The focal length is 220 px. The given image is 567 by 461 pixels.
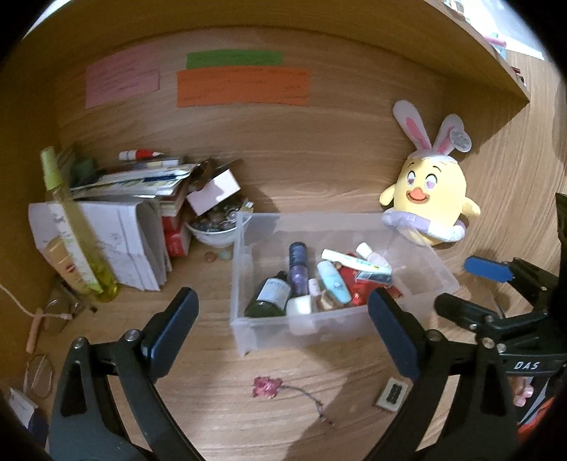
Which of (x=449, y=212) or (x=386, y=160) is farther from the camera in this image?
(x=386, y=160)

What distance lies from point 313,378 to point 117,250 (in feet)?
0.87

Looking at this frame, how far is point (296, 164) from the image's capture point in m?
0.37

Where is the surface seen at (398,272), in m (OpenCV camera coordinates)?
(0.189, 0.069, 0.314)

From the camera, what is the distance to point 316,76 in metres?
0.28

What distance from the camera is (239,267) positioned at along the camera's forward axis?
0.21m

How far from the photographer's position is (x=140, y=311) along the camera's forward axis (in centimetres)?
22.5

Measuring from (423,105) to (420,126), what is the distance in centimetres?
7.0

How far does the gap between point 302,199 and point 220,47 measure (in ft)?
1.00

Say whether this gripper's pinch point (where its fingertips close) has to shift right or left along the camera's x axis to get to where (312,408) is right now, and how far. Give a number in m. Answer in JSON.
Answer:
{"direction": "right", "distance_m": 0.029}

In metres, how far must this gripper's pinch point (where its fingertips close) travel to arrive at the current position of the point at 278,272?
0.17

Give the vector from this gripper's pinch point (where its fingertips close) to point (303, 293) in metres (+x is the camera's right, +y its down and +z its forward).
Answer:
(0.025, 0.041, 0.120)

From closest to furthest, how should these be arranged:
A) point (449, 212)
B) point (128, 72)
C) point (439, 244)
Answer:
1. point (128, 72)
2. point (449, 212)
3. point (439, 244)

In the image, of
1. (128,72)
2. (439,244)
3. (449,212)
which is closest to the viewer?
(128,72)

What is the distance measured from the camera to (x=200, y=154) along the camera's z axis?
0.32m

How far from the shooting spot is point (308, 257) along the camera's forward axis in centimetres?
32.6

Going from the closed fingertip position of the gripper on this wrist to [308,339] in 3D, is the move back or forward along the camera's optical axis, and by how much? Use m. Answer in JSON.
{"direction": "forward", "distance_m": 0.070}

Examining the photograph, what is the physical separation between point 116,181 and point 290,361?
0.980 feet

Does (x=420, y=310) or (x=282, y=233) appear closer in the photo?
(x=420, y=310)

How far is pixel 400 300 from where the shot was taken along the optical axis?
0.589ft

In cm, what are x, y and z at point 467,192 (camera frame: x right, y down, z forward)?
(37.5, -7.7, 31.9)

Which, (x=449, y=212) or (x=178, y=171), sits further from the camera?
(x=449, y=212)

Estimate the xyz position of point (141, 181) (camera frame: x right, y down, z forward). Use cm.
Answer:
(-17.1, -5.9, 22.0)

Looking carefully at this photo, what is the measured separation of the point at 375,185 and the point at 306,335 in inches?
13.67

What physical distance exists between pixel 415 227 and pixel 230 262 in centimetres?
29.9

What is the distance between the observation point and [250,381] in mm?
177

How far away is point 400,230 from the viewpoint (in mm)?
317
